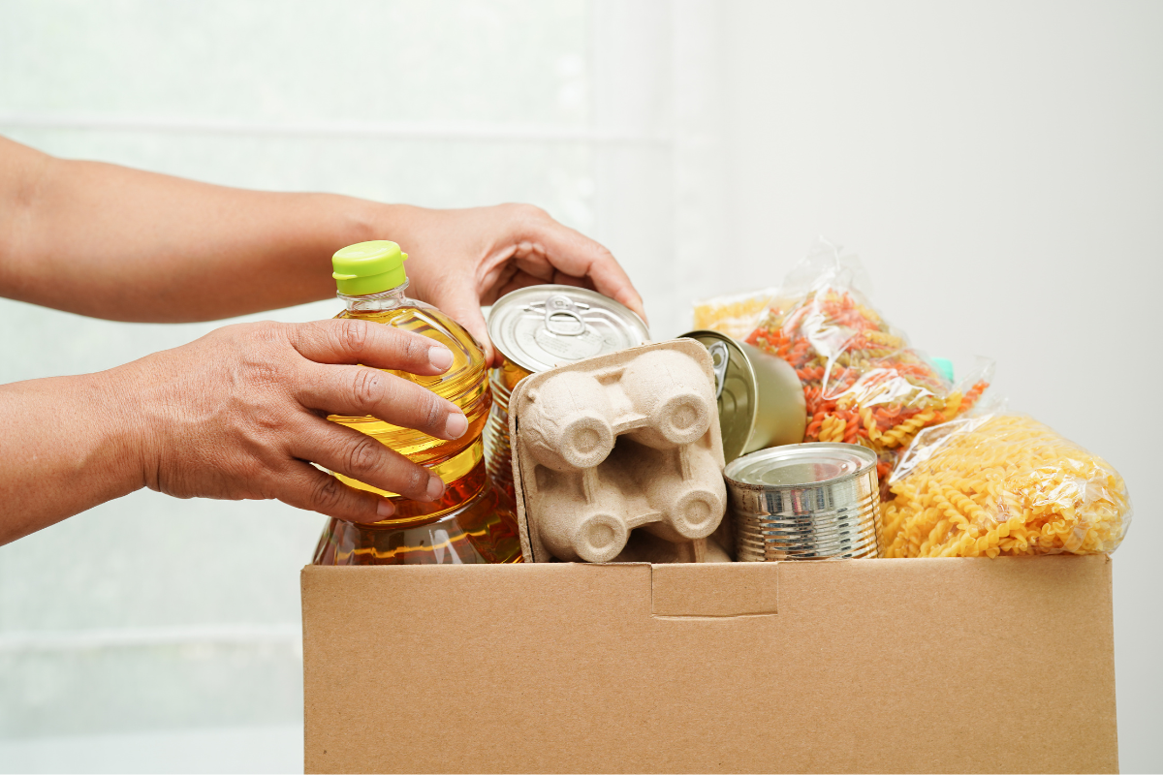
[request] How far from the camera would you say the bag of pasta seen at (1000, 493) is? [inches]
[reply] 20 inches
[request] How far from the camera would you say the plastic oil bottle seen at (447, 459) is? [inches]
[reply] 21 inches
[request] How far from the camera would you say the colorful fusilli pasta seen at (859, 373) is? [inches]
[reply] 25 inches
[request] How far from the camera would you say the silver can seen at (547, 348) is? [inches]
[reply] 22 inches
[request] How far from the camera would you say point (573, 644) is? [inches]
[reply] 19 inches
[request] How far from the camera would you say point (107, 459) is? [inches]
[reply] 20 inches
